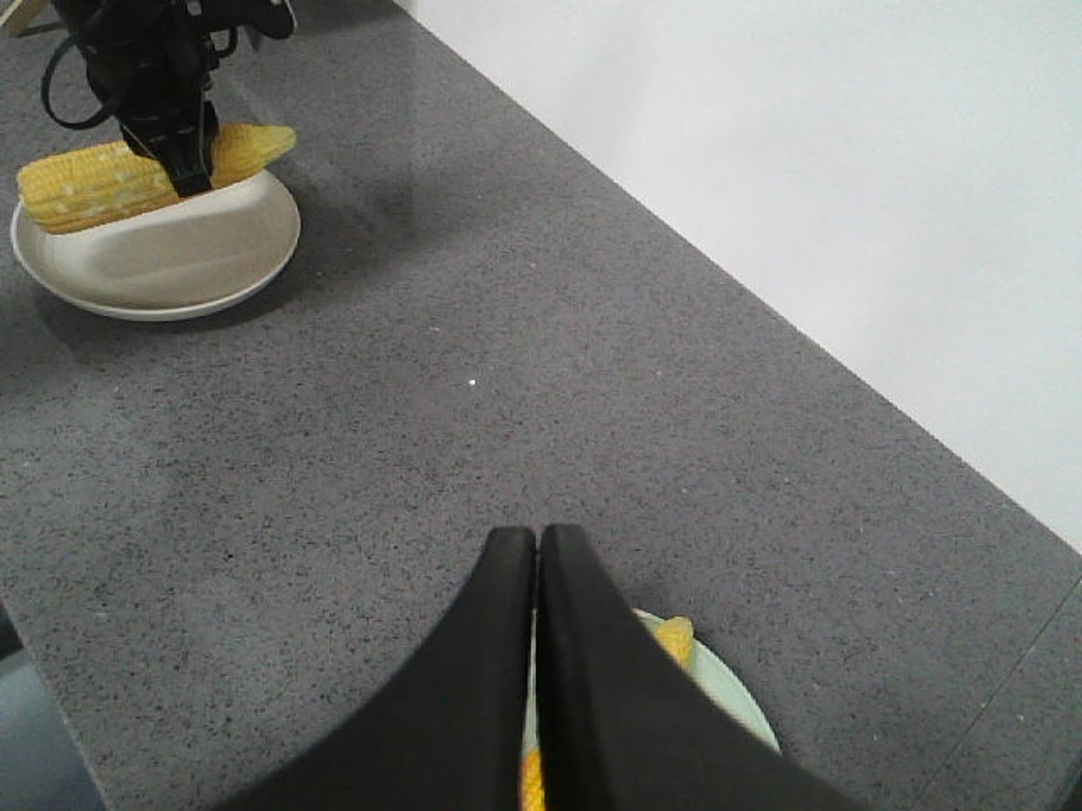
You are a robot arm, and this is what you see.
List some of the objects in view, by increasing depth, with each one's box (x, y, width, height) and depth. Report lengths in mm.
- white plate: [524, 610, 257, 144]; 476 mm
- white plate: [10, 171, 291, 150]; 631 mm

